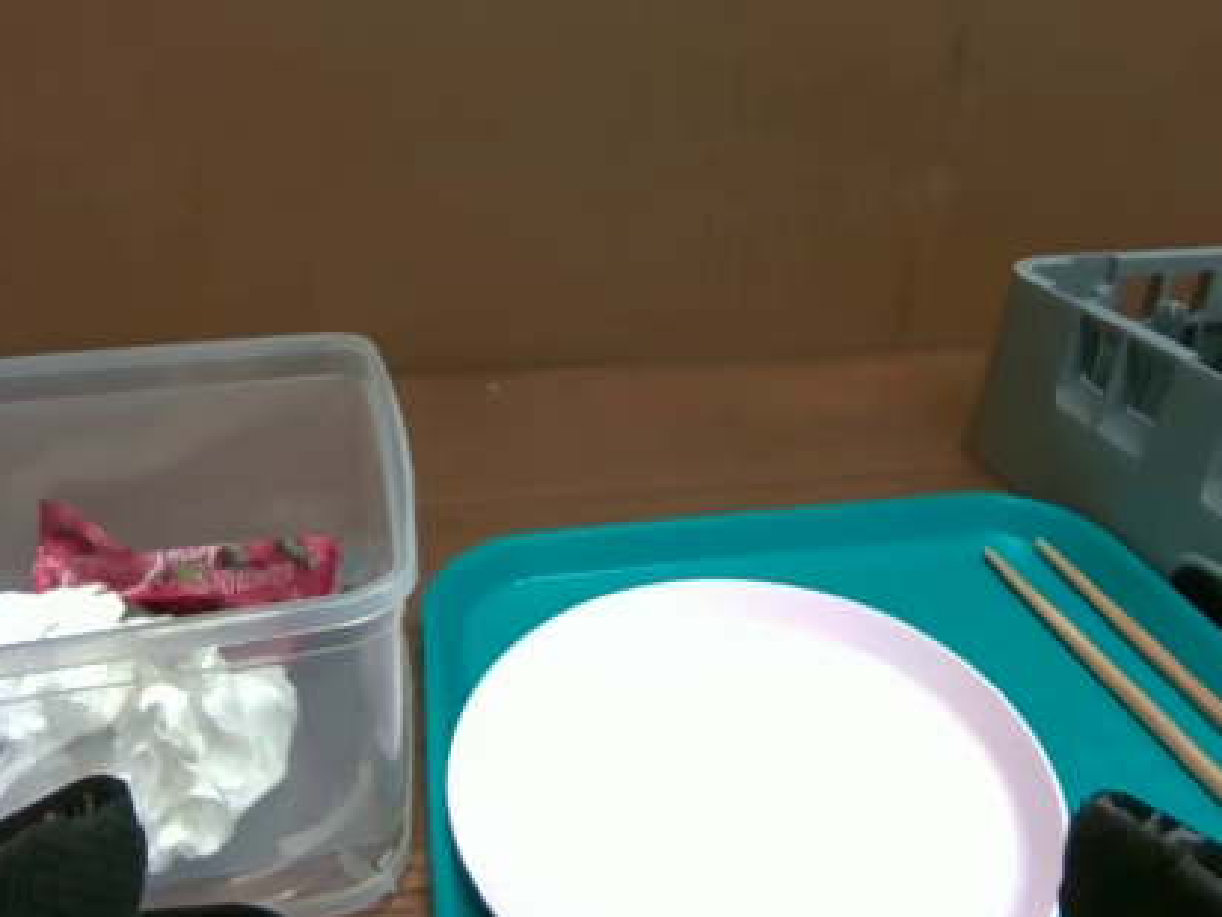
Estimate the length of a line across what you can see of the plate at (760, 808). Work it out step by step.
True size ~ 18.3 cm
Edges: (446, 799), (1063, 799)
Size in pixels = 1063 - 446 = 617 px
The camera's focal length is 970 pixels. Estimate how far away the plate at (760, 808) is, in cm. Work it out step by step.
Distance from the camera = focal length * true size / size in pixels = 970 * 18.3 / 617 = 28.8 cm
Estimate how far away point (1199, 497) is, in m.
0.38
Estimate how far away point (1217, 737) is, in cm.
33.8
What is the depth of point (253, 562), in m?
0.34
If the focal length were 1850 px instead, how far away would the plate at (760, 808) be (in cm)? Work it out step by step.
Distance from the camera = focal length * true size / size in pixels = 1850 * 18.3 / 617 = 54.9 cm
